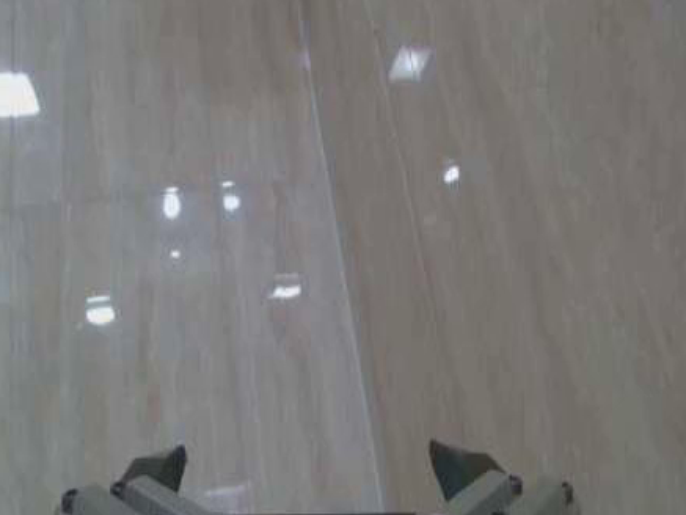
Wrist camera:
The camera is separated from the point at x=124, y=115 by 72.2 centimeters.
The camera is separated from the point at x=404, y=393 by 61.2 centimeters.
The camera is separated from the point at x=85, y=401 by 58.8 centimeters.
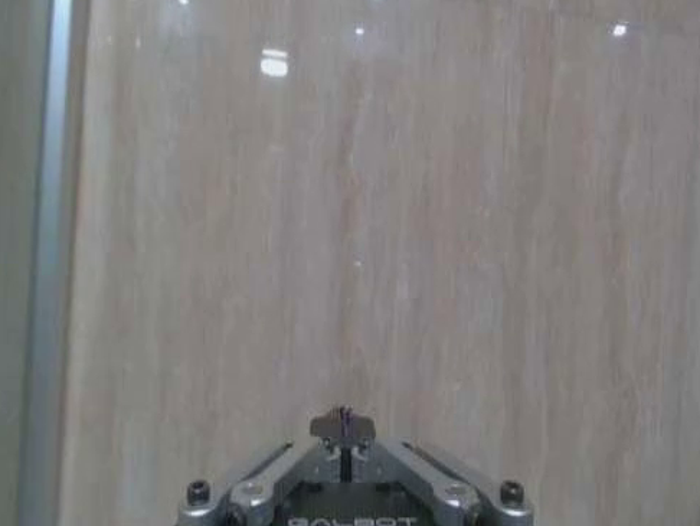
The camera is separated from the point at x=425, y=19 by 58.9 centimeters.
The camera is separated from the point at x=667, y=503 by 60.7 centimeters.
The camera is separated from the point at x=138, y=492 by 51.1 centimeters.
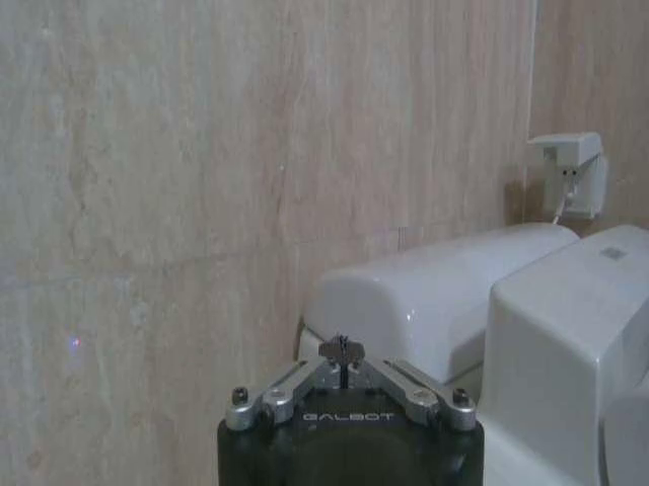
The camera is separated from the point at x=122, y=346 by 26.4 centimeters.
The camera is separated from the point at x=75, y=174 by 24.2 centimeters.
The camera is separated from the point at x=539, y=125 by 76.0 centimeters.
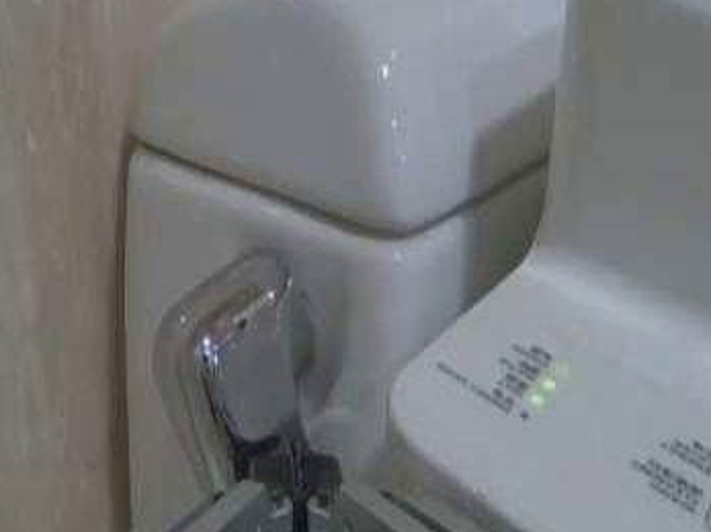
The camera is separated from the point at x=646, y=426 by 18.0 centimeters.
The camera is separated from the point at x=31, y=205 by 28.8 centimeters.
The camera is separated from the point at x=89, y=412 by 31.9 centimeters.
